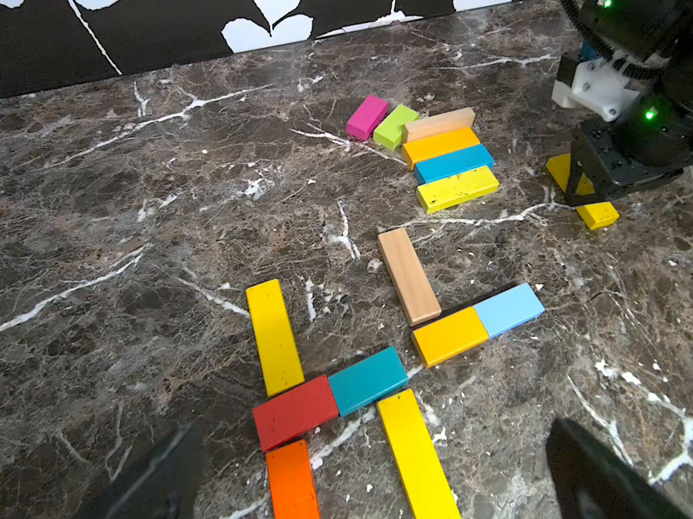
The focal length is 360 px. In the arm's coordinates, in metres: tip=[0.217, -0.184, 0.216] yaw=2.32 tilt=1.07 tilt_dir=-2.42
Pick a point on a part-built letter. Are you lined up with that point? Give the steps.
Part-built letter: pixel (368, 378)
Going straight down, the gripper lands at: (354, 472)
Error right in the picture ≈ 0.010 m
Error up in the picture ≈ 0.059 m
Picture right, in the arm's axes = (cos(yaw), sin(yaw)) = (cos(2.32), sin(2.32)) = (-0.681, 0.732)
Picture up, in the arm's axes = (-sin(yaw), cos(yaw)) = (-0.732, -0.681)
Move = error right × picture right + error up × picture up = 0.010 × (-0.681, 0.732) + 0.059 × (-0.732, -0.681) = (-0.050, -0.033) m
Target = tip + move = (0.217, -0.184) + (-0.050, -0.033) = (0.167, -0.217) m
Distance to move = √((-0.050)² + (-0.033)²) = 0.060 m
Lined up (within 0.02 m)? 0.060 ≥ 0.02, so no
